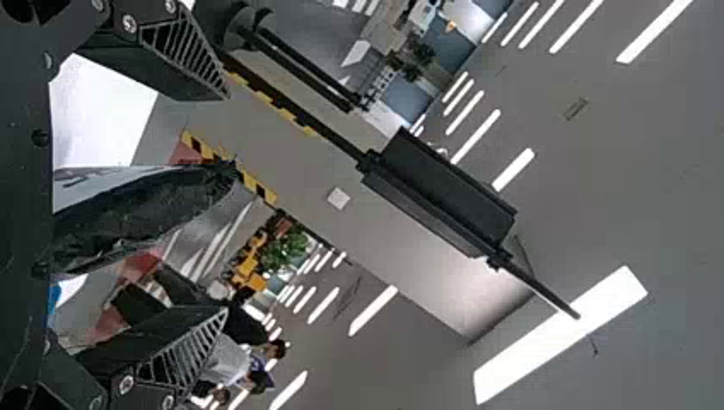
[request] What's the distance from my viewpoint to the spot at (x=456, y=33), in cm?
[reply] Somewhere near 1030.0 centimeters.
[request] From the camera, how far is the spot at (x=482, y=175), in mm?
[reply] Estimated at 4827 millimeters.
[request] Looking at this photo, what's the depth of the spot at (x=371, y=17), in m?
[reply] Approximately 5.685 meters.
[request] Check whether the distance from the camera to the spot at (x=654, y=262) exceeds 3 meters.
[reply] No
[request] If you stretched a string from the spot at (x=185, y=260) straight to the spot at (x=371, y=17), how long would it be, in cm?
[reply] Close to 460.3 centimeters.
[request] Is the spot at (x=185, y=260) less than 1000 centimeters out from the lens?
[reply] Yes
